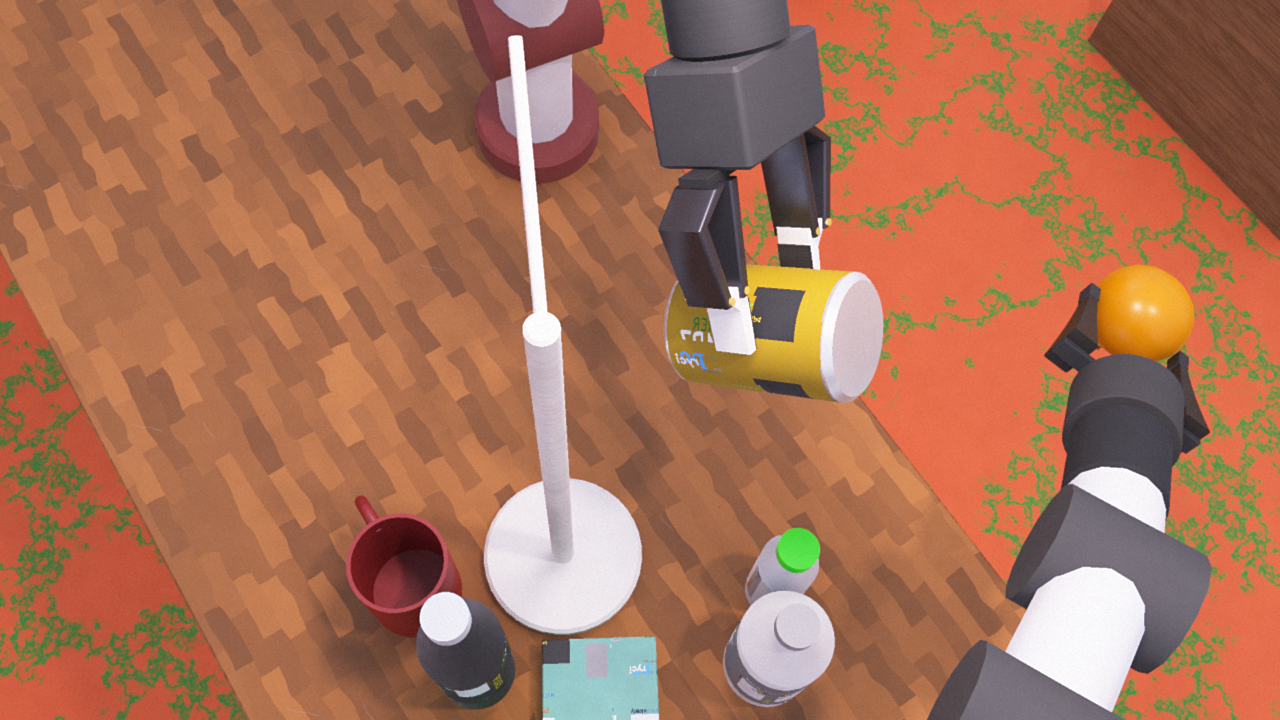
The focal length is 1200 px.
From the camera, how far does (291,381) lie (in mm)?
1042

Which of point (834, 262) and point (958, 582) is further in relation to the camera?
point (834, 262)

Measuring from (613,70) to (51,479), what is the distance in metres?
1.08

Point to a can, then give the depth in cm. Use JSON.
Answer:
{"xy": [792, 332], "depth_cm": 65.6}

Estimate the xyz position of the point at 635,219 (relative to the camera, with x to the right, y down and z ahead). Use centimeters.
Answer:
(-0.4, -13.1, 111.6)

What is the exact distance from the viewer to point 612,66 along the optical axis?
6.644 feet

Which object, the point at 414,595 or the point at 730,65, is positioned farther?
the point at 414,595

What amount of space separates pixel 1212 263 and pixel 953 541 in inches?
45.82

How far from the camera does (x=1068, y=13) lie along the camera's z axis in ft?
6.90

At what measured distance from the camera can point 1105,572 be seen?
27.64 inches

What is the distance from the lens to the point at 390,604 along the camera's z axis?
0.97 meters

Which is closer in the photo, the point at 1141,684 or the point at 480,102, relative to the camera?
the point at 480,102

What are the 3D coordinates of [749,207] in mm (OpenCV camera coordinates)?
(176, -245, 1930)

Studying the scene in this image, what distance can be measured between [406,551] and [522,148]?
0.46m

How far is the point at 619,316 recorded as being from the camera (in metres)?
1.08

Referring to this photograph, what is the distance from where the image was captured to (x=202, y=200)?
1.11 meters

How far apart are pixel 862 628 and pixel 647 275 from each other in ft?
1.19

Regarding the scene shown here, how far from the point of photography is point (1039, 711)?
0.60 metres
